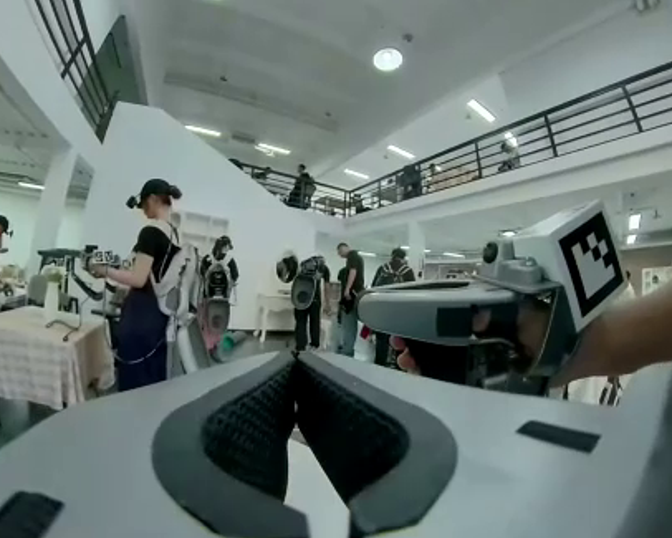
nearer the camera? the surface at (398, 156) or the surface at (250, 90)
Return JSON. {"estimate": "surface at (250, 90)"}
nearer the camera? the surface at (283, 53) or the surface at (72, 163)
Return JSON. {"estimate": "surface at (72, 163)"}
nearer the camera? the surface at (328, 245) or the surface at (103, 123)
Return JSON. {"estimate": "surface at (103, 123)"}
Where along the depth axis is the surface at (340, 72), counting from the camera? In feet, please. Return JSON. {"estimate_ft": 17.6}
